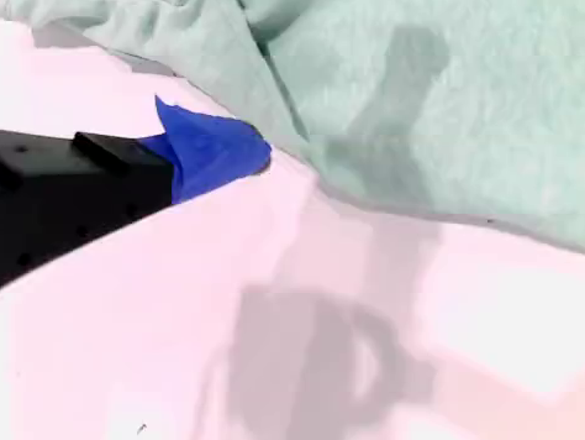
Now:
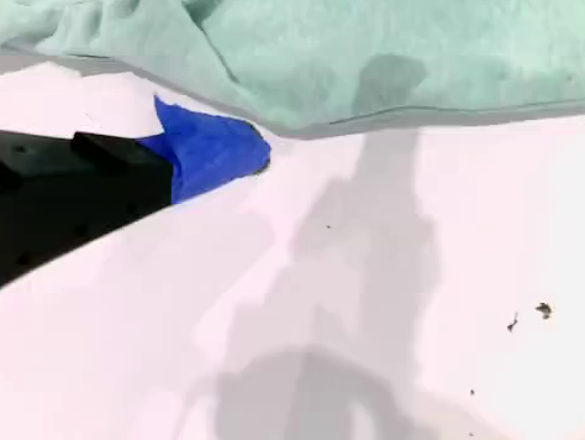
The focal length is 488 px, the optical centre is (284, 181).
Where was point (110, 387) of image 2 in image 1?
[213, 379]
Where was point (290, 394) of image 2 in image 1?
[450, 414]
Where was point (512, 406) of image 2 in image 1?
out of view
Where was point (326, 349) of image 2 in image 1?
[498, 366]
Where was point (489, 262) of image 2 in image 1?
out of view
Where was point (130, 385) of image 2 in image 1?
[237, 379]
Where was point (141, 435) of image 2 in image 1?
[255, 436]
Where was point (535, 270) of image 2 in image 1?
out of view
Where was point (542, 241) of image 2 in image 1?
out of view
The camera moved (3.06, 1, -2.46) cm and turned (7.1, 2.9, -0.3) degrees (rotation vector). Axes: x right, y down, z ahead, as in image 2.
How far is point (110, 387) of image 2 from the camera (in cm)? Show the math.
Same point in image 1: (213, 379)
Lens distortion: small
Without the rotation = (213, 379) rotated by (-7.1, -2.9, 0.3) degrees = (181, 455)
Shift in x = 181 - 110 = 71 px
Pixels from centre = 181 - 284 = -103 px
Depth = (focal length · move right - pixels from centre · move ahead) / shift = (488 · 3.06 - (-103) · (-2.46)) / 71 = (1493.28 - 253.38) / 71 = 1239.9 / 71 = 17.5 cm
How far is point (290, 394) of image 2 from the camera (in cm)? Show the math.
Same point in image 1: (450, 414)
Lens distortion: small
Without the rotation = (450, 414) rotated by (-7.1, -2.9, 0.3) degrees = (432, 490)
Shift in x = 432 - 290 = 142 px
Pixels from centre = 432 - 284 = 148 px
Depth = (focal length · move right - pixels from centre · move ahead) / shift = (488 · 3.06 - 148 · (-2.46)) / 142 = (1493.28 - (-364.08)) / 142 = 1857.36 / 142 = 13.1 cm
